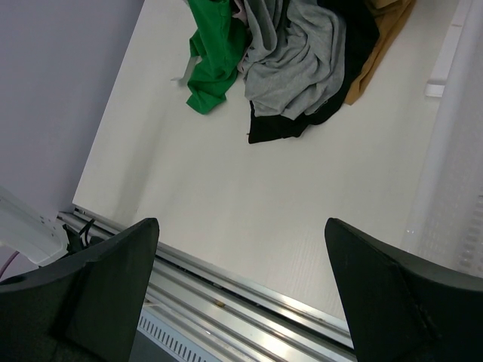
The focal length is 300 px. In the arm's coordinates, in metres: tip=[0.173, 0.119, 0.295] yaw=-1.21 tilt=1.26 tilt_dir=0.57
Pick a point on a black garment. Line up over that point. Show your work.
Black garment: pixel (363, 33)
Going straight down, the gripper lands at: (364, 259)
Error right in the picture: about 0.049 m
Error up in the picture: about 0.308 m
Picture right, in the arm's axes = (cos(yaw), sin(yaw)) = (cos(-1.21), sin(-1.21)) = (0.353, -0.936)
Picture up, in the arm's axes = (-sin(yaw), cos(yaw)) = (0.936, 0.353)
Move = error right * picture right + error up * picture up = 0.049 * (0.353, -0.936) + 0.308 * (0.936, 0.353) = (0.306, 0.063) m
Goal = tip + move = (0.173, 0.119) + (0.306, 0.063) = (0.479, 0.182) m
Length of the move = sqrt(0.306^2 + 0.063^2) = 0.312 m
Lined up before moving (within 0.02 m)? 0.312 >= 0.02, so no
